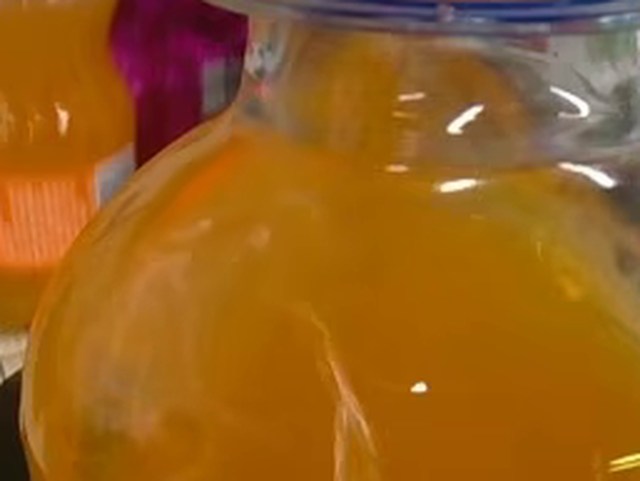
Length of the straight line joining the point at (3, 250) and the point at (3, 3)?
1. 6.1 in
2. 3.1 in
2.
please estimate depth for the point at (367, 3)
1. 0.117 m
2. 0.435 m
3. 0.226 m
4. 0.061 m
4.
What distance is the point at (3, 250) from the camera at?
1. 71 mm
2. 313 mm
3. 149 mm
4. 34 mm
2.
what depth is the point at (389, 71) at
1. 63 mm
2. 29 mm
1.
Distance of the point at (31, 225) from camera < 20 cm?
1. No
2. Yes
1.
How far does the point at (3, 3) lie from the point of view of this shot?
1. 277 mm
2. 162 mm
1.
